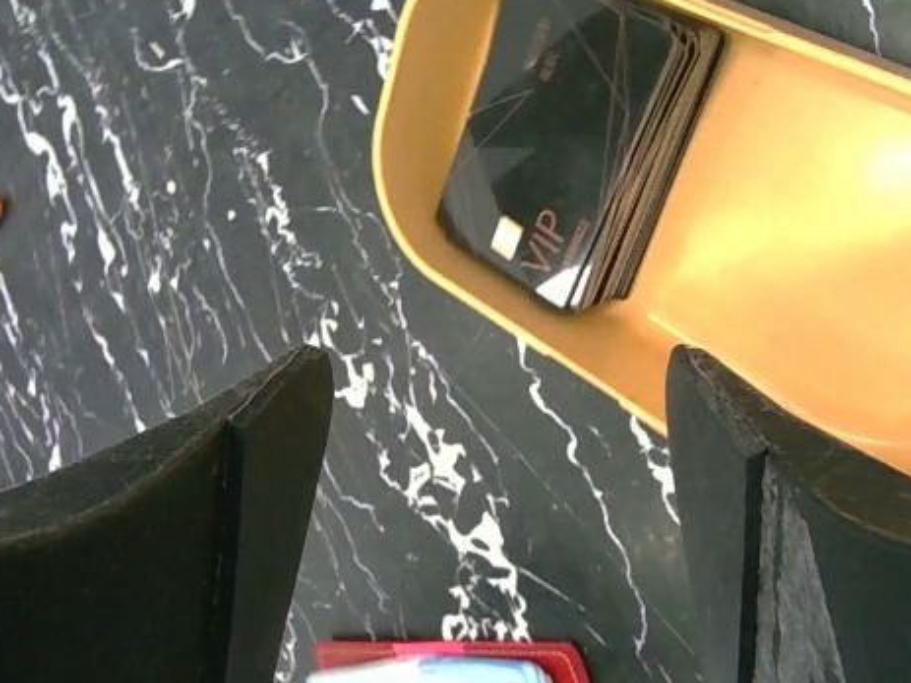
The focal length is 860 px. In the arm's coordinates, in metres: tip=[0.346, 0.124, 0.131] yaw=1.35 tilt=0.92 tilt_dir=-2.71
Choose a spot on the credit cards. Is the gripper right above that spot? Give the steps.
Credit cards: pixel (569, 130)
Going straight down, the gripper lands at: (759, 268)
Error right in the picture ≈ -0.043 m
Error up in the picture ≈ 0.037 m
Picture right, in the arm's axes = (cos(yaw), sin(yaw)) = (cos(1.35), sin(1.35)) = (0.219, 0.976)
Picture up, in the arm's axes = (-sin(yaw), cos(yaw)) = (-0.976, 0.219)
Move = error right · picture right + error up · picture up = -0.043 · (0.219, 0.976) + 0.037 · (-0.976, 0.219) = (-0.046, -0.034) m
Target = tip + move = (0.346, 0.124) + (-0.046, -0.034) = (0.300, 0.090) m
Distance to move = √((-0.046)² + (-0.034)²) = 0.057 m
Lined up (within 0.02 m)? 0.057 ≥ 0.02, so no
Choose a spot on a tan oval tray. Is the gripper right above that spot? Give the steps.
Tan oval tray: pixel (884, 239)
Going straight down, the gripper lands at: (759, 268)
Error right in the picture ≈ 0.033 m
Error up in the picture ≈ 0.011 m
Picture right, in the arm's axes = (cos(yaw), sin(yaw)) = (cos(1.35), sin(1.35)) = (0.219, 0.976)
Picture up, in the arm's axes = (-sin(yaw), cos(yaw)) = (-0.976, 0.219)
Move = error right · picture right + error up · picture up = 0.033 · (0.219, 0.976) + 0.011 · (-0.976, 0.219) = (-0.004, 0.035) m
Target = tip + move = (0.346, 0.124) + (-0.004, 0.035) = (0.342, 0.159) m
Distance to move = √((-0.004)² + 0.035²) = 0.035 m
Lined up (within 0.02 m)? 0.035 ≥ 0.02, so no
